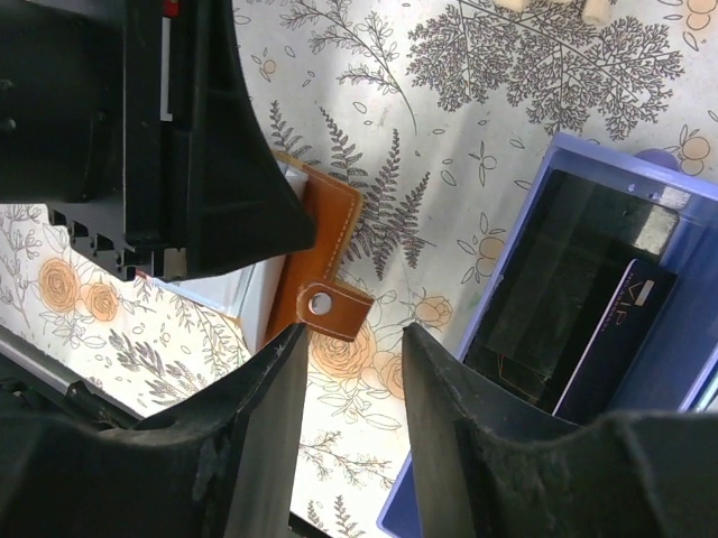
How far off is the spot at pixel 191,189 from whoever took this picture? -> The camera is 15.1 centimeters from the spot at pixel 191,189.
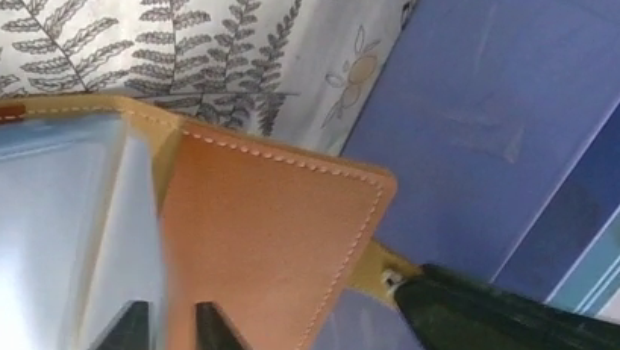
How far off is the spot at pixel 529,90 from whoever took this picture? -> The camera is 20.4 centimeters from the spot at pixel 529,90.
